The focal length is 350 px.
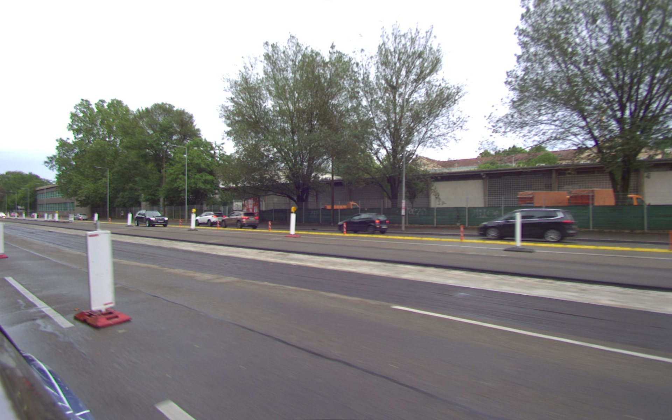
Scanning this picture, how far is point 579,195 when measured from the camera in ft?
86.1

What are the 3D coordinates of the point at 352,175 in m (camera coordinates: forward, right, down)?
(32.02, 1.97, -3.02)

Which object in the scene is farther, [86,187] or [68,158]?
[68,158]

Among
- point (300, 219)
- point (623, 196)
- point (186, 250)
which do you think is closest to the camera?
point (186, 250)

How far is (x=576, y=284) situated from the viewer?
7054mm

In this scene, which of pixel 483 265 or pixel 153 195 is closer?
pixel 483 265

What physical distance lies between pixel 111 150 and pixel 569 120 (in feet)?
282

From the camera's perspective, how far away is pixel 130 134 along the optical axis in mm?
61336

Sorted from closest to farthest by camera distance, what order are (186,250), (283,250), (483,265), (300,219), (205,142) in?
(483,265), (283,250), (186,250), (300,219), (205,142)

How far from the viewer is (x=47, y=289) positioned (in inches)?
301

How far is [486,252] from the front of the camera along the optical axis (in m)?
11.5

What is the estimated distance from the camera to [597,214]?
828 inches

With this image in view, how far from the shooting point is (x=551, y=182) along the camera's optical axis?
31892 millimetres

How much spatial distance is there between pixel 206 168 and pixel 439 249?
44.9 m

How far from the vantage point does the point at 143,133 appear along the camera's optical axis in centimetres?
5992

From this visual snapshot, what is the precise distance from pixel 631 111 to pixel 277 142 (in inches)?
923

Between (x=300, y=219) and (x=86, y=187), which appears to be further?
(x=86, y=187)

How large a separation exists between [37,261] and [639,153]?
28897 mm

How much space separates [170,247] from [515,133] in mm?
21145

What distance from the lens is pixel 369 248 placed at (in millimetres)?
13308

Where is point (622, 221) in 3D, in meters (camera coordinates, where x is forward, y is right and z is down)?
(20.21, 16.90, 0.69)

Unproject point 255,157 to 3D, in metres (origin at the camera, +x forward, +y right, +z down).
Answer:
(33.29, -7.19, -4.79)

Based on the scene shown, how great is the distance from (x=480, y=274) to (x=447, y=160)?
66.0 ft
